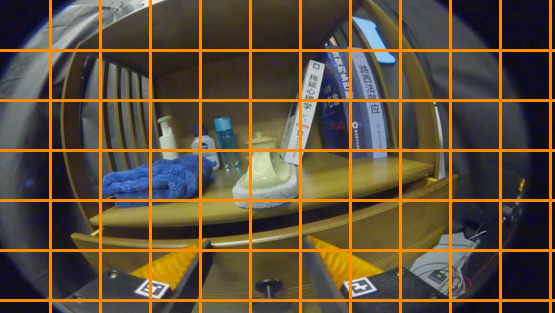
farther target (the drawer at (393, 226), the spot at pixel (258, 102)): spot at pixel (258, 102)
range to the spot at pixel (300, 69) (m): 0.518
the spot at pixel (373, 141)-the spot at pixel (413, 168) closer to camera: spot at pixel (413, 168)
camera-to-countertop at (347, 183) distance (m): 0.219
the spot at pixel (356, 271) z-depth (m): 0.081
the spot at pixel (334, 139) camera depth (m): 0.411
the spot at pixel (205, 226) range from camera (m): 0.179
